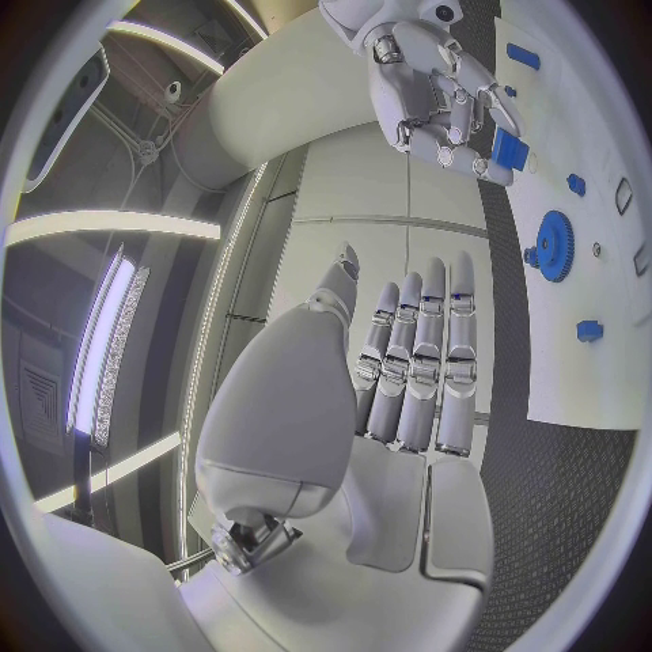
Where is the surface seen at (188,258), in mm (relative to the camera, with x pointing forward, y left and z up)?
(1773, 1695, 676)

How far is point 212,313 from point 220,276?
290 mm

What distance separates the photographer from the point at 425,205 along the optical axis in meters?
0.995

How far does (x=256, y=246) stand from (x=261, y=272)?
0.303 metres

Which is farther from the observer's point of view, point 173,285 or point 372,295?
point 173,285

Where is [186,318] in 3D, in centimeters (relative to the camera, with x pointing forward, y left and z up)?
(165.0, 154.7, 9.0)

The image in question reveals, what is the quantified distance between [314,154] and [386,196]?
2.714ft

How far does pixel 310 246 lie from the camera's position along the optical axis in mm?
1240

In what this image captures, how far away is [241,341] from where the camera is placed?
1.634m

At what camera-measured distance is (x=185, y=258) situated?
1750 mm

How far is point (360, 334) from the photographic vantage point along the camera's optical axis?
3.198ft

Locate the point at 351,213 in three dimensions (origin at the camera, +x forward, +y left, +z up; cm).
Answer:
(117.3, -15.3, 63.7)

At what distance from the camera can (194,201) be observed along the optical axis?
173.1 cm

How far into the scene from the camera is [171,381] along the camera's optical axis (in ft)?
5.222

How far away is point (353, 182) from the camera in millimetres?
1207

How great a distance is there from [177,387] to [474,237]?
2.767 m

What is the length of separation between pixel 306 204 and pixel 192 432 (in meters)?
1.889

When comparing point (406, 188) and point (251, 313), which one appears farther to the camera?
point (251, 313)

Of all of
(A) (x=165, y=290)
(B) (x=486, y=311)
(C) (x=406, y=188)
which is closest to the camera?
(B) (x=486, y=311)

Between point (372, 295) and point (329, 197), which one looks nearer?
point (372, 295)

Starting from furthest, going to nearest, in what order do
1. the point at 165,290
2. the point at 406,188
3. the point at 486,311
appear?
the point at 165,290 → the point at 406,188 → the point at 486,311

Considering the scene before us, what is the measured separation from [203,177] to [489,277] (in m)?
2.851

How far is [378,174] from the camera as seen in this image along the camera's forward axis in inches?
45.24
